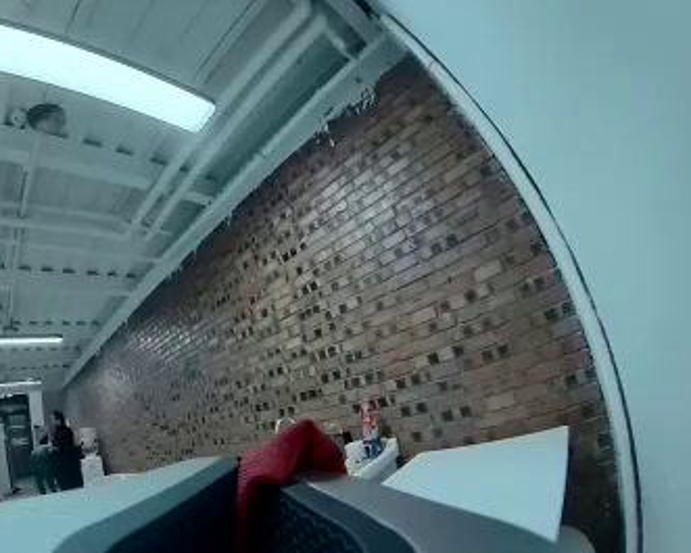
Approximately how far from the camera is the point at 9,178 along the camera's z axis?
1295 millimetres

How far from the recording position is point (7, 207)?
136.2 centimetres

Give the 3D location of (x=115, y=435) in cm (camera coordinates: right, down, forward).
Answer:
(-286.5, 207.3, 304.0)

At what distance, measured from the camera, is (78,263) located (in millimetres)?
2440

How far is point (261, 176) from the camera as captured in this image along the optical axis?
1984 mm

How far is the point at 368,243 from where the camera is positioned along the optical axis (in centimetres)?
156.8

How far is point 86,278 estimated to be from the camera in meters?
2.61

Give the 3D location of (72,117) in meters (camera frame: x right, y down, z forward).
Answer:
(-1.509, -1.006, 1.313)

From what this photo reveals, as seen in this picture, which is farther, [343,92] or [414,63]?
[343,92]

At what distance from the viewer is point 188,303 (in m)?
2.32

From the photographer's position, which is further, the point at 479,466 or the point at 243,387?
the point at 243,387

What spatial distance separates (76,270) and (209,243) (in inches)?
68.91

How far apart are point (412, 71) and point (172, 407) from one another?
2.98 m

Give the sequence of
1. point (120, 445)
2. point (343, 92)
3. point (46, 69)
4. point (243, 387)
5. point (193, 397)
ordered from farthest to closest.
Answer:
1. point (120, 445)
2. point (193, 397)
3. point (243, 387)
4. point (343, 92)
5. point (46, 69)

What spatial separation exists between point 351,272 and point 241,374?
1013 mm

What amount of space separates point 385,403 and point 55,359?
450.6 centimetres

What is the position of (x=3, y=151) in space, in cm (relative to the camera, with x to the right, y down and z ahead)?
(-178.7, -78.0, 103.6)

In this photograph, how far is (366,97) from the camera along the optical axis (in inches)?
64.85

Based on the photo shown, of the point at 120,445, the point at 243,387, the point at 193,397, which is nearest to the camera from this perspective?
the point at 243,387

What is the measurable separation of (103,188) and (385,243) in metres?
1.99

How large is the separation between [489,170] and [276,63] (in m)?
1.11

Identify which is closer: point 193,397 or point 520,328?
point 520,328

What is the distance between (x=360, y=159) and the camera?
163.4cm
